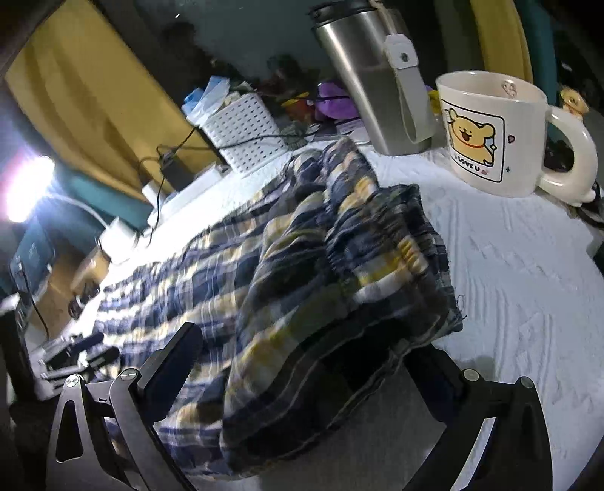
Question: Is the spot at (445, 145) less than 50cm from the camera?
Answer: yes

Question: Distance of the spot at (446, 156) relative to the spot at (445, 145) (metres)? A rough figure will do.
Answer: approximately 0.02m

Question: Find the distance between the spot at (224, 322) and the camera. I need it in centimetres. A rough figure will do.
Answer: approximately 14cm

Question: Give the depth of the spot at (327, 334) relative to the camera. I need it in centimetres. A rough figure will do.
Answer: approximately 8cm

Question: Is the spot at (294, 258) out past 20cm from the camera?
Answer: no

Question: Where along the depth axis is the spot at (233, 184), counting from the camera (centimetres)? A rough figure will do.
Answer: approximately 36cm

